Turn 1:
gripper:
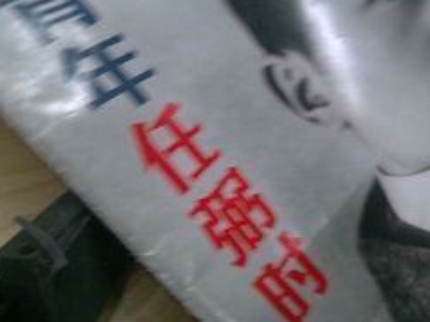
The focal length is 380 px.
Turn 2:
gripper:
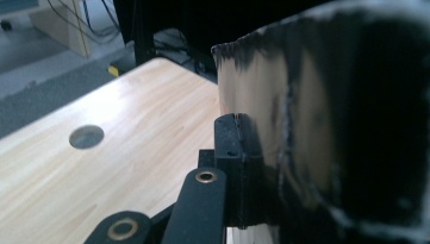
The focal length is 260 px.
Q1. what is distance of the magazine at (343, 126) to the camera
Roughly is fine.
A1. Approx. 4 cm

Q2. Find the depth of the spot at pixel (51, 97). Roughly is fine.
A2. Approx. 130 cm

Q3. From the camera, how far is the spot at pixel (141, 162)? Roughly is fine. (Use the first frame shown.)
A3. Approx. 7 cm

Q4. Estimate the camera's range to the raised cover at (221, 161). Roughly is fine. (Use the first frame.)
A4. Approx. 8 cm

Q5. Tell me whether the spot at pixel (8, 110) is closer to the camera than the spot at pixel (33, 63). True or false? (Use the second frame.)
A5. True

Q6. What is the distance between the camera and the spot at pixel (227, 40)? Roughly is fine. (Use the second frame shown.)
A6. Approx. 138 cm

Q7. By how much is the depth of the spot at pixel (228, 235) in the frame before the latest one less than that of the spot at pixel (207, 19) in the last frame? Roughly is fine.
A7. 133 cm

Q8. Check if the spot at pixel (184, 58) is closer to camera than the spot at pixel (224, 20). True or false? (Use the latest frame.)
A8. False

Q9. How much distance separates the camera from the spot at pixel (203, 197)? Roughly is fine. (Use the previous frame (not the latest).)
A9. Approx. 7 cm

